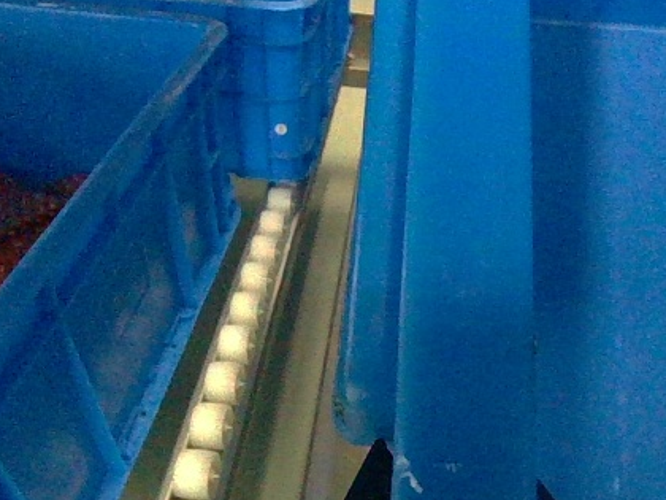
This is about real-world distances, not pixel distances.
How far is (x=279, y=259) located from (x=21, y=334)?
11.79 inches

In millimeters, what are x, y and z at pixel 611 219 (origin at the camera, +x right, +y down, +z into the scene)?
(111, -12, 251)

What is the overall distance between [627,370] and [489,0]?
0.580 ft

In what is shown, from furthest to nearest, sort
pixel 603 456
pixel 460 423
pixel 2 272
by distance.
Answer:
1. pixel 2 272
2. pixel 603 456
3. pixel 460 423

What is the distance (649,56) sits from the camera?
284mm

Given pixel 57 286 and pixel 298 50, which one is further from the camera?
pixel 298 50

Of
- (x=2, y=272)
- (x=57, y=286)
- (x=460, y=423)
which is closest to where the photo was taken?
(x=460, y=423)

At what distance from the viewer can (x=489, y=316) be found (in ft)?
0.227

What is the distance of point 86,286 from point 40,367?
0.051 metres

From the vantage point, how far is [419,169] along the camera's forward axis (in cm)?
7.8

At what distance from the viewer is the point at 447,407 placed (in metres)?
0.067

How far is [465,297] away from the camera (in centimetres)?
7.0

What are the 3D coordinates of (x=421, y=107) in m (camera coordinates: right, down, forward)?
(0.011, -0.018, 0.081)

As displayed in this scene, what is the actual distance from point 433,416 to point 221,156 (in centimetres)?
49.4

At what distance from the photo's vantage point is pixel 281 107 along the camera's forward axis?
55.9 cm

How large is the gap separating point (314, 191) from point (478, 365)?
54.7 centimetres

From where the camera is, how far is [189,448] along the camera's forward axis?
40.8 centimetres

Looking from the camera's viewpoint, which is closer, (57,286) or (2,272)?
(57,286)

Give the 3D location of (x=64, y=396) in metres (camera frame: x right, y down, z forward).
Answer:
(-0.127, 0.070, 0.308)

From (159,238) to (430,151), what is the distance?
14.43 inches

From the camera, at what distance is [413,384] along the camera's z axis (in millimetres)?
68

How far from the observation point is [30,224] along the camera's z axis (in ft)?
1.576

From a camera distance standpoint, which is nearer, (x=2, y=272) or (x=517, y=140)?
(x=517, y=140)
